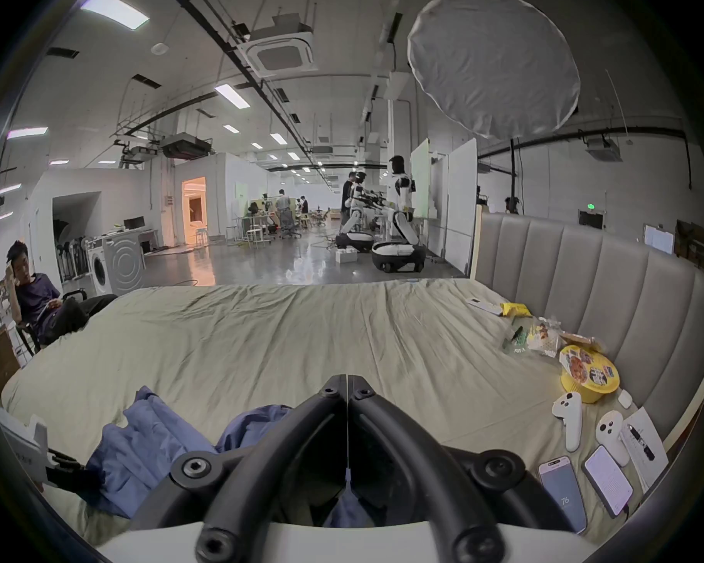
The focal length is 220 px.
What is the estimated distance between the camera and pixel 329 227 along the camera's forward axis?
21.705ft

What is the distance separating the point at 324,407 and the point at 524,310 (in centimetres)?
80.1

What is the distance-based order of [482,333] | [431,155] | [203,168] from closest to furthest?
[482,333]
[431,155]
[203,168]

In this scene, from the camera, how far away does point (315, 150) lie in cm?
645.2

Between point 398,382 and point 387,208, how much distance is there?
2.473 metres

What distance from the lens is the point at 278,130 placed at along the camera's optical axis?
18.922ft

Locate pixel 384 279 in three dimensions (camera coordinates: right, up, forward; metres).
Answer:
(0.381, 0.023, 2.570)

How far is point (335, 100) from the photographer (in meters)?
5.210

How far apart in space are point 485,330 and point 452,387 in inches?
10.68

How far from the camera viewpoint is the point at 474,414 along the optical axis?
30.2 centimetres

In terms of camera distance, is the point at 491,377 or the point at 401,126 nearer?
the point at 491,377

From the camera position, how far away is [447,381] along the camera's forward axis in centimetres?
38.9

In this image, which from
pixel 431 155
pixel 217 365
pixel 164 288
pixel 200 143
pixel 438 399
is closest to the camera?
pixel 438 399

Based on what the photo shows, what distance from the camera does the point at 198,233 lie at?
17.374 feet

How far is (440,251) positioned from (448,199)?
867 millimetres

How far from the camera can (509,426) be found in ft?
0.844

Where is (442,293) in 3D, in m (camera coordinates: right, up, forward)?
(0.365, -0.049, 0.836)

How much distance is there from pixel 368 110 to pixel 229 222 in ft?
18.096

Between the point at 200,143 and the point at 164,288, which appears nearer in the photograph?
the point at 164,288

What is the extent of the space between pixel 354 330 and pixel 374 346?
88 millimetres

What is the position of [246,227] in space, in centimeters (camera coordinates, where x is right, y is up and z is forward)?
(-310.7, 158.6, 583.9)

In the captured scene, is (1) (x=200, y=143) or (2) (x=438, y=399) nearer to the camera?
(2) (x=438, y=399)

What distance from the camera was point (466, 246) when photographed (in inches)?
97.16
